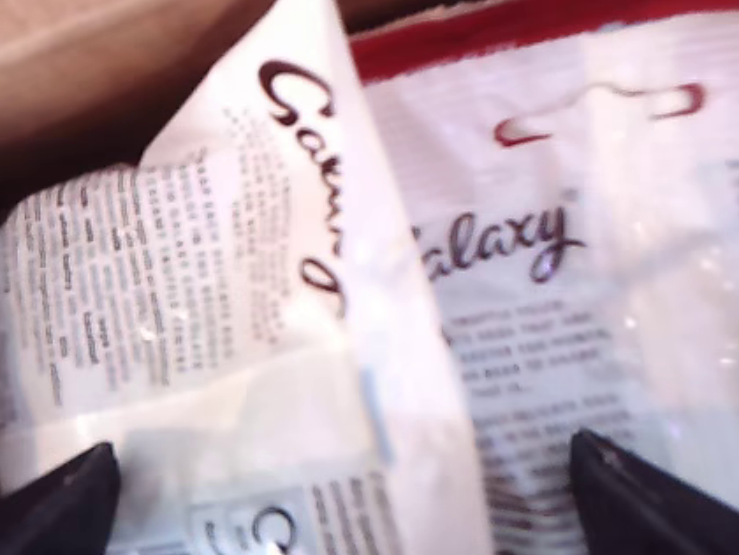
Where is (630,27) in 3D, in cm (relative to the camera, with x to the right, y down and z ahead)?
(4.4, -4.2, 13.9)

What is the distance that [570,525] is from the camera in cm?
13.1

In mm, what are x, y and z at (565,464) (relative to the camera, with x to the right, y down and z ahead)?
(32, 31, 133)

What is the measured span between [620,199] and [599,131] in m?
0.01

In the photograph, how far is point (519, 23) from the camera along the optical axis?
14.3 centimetres

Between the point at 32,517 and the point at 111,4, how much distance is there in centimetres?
7.7

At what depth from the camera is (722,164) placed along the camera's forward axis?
13.5 cm

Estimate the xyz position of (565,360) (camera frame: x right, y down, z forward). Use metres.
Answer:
(0.033, 0.014, 0.135)

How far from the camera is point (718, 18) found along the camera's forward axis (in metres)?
0.14

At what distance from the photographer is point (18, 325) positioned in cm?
13.8

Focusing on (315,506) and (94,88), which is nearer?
(315,506)

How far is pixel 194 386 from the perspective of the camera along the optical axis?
0.12m

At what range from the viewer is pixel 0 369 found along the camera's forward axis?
0.460 ft

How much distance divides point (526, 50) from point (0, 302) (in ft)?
0.34

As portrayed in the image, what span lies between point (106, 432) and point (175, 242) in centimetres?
3.4

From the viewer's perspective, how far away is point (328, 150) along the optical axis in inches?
4.54

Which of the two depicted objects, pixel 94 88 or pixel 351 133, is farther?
pixel 94 88

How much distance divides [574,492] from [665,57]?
0.07 m

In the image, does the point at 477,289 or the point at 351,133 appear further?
the point at 477,289

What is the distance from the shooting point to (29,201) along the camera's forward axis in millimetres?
140
